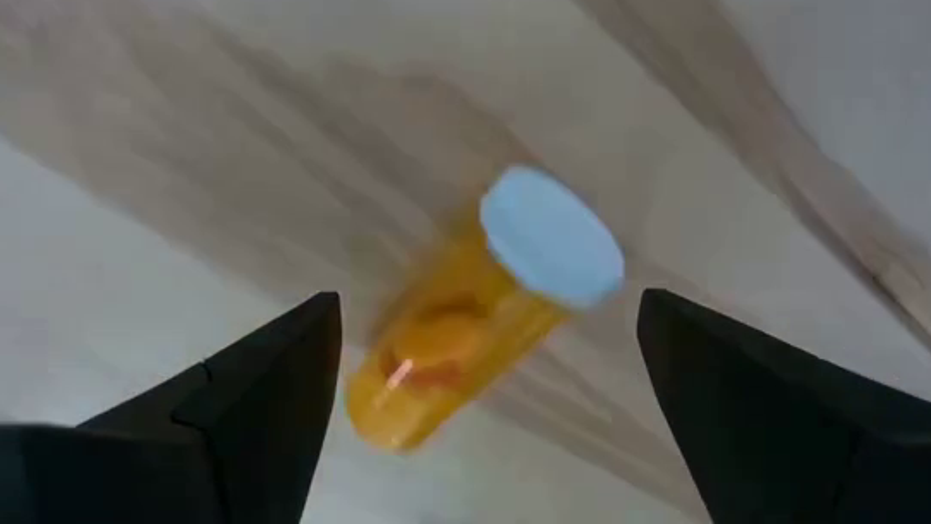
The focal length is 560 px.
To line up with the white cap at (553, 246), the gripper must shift right.
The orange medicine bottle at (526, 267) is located 0.5 inches from the end effector's fingertips.
